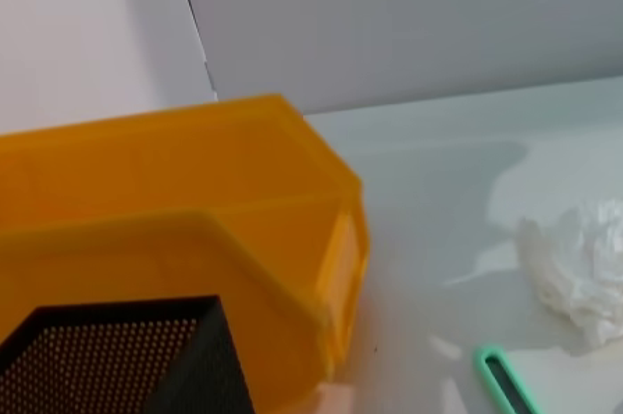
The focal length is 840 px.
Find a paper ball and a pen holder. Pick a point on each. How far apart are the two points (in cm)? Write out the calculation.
Paper ball: pixel (600, 267), depth ≈ 40.1 cm
Pen holder: pixel (102, 378), depth ≈ 30.9 cm
Difference across the image ≈ 20.6 cm
Depth difference = 40.1 - 30.9 = 9.2 cm
Distance = sqrt(difference across the image^2 + depth difference^2) = sqrt(20.6^2 + 9.2^2) = 22.6 cm
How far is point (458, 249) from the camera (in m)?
0.512
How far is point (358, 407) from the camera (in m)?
0.391
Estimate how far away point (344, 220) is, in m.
0.439
